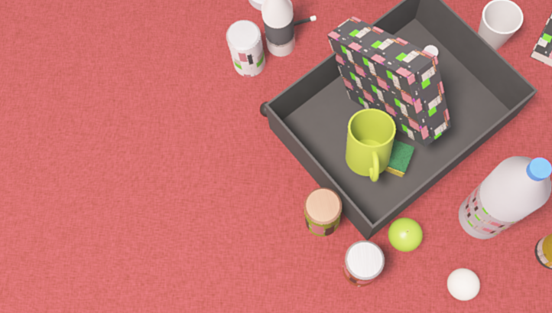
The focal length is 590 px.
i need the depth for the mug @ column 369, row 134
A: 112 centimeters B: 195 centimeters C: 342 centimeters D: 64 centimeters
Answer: A
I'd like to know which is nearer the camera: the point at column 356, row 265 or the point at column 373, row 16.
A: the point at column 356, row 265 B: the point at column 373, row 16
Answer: A
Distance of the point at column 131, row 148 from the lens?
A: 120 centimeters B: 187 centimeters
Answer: A
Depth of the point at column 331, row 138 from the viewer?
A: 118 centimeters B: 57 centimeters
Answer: A
